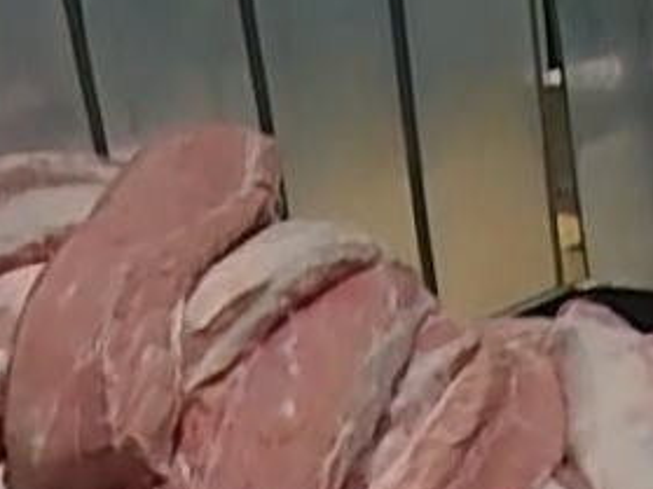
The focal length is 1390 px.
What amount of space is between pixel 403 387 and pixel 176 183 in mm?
238

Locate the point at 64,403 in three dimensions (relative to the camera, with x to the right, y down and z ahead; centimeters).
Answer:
(-17.3, 10.5, 92.5)

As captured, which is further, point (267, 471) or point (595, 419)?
point (595, 419)

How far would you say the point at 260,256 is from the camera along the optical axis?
1103 millimetres

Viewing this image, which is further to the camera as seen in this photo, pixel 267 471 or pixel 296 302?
pixel 296 302

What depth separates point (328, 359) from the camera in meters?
1.025

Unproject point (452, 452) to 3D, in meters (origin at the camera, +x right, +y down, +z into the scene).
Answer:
(0.095, 0.157, 1.043)

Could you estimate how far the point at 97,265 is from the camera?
101.2cm

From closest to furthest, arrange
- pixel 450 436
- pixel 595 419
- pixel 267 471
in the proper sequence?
1. pixel 267 471
2. pixel 450 436
3. pixel 595 419

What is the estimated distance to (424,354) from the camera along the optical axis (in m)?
1.133

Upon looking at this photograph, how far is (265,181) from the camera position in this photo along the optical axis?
1.147 metres

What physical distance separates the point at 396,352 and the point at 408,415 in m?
0.050

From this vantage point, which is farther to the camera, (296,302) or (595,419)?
(595,419)

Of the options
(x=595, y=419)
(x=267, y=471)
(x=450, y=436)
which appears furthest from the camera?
(x=595, y=419)

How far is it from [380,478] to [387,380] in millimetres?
75

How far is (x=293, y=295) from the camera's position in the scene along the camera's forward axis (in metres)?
1.067

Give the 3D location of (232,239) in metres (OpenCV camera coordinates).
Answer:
(-0.074, -0.004, 1.101)

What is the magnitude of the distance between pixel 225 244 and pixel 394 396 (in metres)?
0.178

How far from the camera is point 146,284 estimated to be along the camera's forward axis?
0.972 m

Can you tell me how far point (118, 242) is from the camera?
101.5cm

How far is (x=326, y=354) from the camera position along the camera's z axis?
40.55 inches

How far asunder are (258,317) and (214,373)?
66 millimetres

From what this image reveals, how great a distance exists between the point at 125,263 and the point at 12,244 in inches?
5.06
